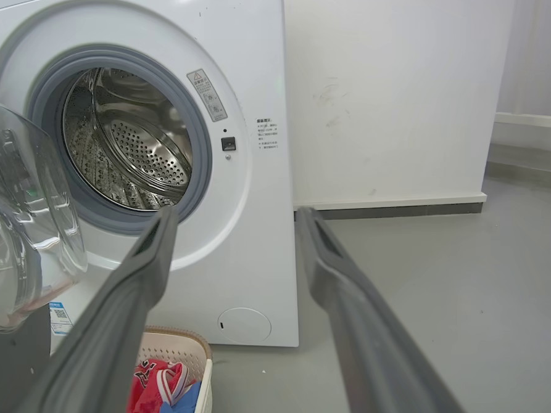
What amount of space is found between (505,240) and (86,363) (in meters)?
1.247

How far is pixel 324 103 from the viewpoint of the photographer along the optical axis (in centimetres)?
102.2

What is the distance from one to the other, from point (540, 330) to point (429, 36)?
2.653 feet

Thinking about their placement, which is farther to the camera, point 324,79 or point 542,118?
point 542,118

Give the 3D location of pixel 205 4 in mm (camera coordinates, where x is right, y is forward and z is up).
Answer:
(-92, 386, 269)

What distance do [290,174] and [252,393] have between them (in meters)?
0.455

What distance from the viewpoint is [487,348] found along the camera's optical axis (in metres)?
0.705

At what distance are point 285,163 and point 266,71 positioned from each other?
0.138m

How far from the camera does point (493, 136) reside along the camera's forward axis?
151.1 centimetres

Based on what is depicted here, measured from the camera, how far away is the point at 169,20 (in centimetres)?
39.5

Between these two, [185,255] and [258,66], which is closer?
[258,66]

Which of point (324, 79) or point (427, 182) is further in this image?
point (427, 182)

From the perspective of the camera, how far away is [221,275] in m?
0.593

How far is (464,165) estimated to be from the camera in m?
1.119

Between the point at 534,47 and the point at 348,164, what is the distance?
0.919 m

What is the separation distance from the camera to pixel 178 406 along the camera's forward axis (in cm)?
47.7

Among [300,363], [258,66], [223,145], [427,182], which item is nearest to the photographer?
[258,66]

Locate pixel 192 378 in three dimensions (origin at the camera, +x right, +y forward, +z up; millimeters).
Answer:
(-152, 548, -316)

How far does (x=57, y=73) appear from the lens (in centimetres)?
44.4

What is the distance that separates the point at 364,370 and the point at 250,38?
0.431 m

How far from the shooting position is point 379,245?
1.066 meters

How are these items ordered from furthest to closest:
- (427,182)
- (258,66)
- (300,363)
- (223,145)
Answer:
(427,182)
(300,363)
(223,145)
(258,66)

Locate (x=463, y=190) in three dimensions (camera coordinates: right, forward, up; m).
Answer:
(0.653, 1.163, 0.057)
